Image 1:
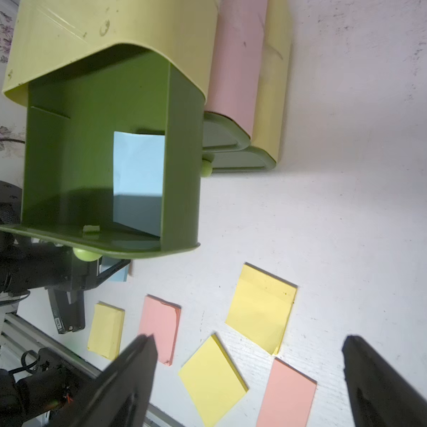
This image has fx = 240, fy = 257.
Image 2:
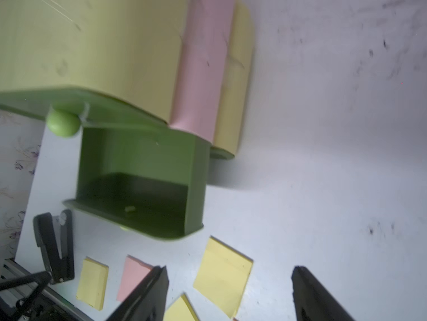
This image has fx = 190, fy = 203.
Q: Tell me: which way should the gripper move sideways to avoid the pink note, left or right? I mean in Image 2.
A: right
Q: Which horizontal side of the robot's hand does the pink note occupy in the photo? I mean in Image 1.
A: right
